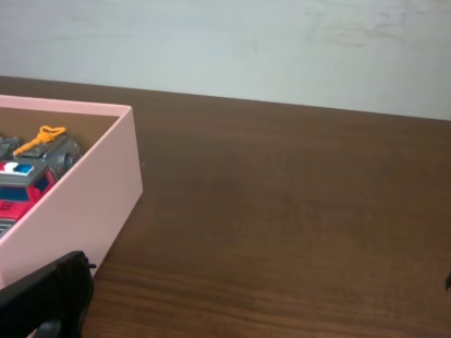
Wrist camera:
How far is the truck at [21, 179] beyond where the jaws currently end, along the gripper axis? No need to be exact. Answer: Approx. 0.17 m
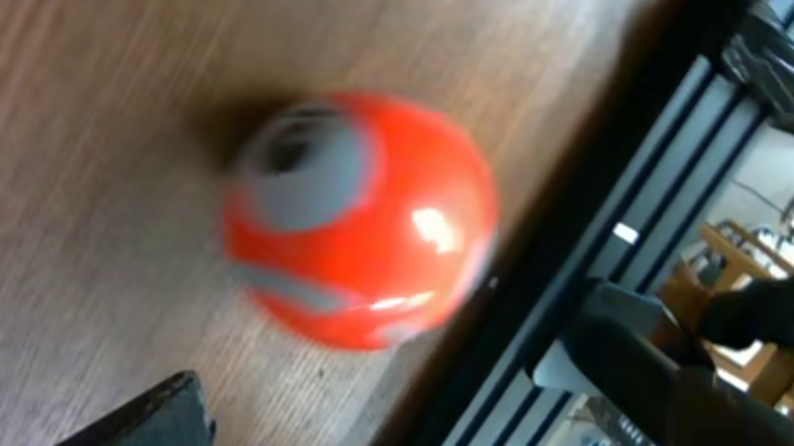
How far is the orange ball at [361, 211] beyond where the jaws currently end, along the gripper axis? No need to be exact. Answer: Approx. 0.02 m
